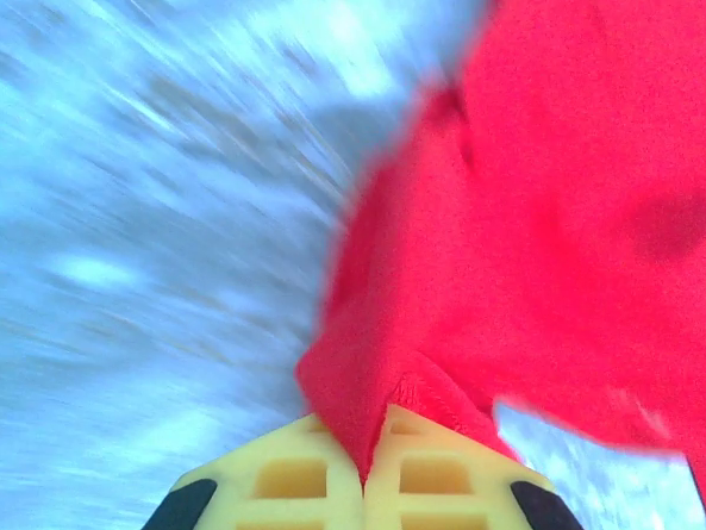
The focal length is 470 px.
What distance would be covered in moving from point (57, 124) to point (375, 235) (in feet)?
0.475

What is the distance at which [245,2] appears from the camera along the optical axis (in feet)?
0.764

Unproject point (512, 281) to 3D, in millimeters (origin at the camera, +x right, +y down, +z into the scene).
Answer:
(75, 8, 220)

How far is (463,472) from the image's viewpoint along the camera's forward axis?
6.9cm

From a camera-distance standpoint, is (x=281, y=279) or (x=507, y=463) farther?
(x=281, y=279)

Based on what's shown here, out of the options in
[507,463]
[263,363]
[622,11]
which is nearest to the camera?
[507,463]

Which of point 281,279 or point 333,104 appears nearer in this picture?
point 281,279

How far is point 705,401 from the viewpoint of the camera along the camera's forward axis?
0.215 m

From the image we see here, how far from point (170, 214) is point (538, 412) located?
0.597 feet

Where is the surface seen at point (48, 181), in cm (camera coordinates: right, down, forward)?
(-12.6, -3.4, 19.1)

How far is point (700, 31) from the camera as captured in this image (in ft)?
0.764

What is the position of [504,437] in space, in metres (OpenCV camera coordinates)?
(0.065, 0.074, 0.201)

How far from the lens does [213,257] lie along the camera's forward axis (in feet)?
0.645

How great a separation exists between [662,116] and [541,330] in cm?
12.7

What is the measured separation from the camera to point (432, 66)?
246 millimetres

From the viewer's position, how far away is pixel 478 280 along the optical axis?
0.708 ft

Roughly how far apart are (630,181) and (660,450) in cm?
12.8

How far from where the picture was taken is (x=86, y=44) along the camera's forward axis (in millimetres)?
210

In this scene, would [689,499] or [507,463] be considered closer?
[507,463]

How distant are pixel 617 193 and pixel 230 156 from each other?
187 millimetres

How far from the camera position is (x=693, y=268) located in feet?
0.734

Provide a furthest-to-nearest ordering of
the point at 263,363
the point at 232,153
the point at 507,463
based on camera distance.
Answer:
the point at 232,153 > the point at 263,363 > the point at 507,463

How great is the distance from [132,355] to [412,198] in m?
0.133
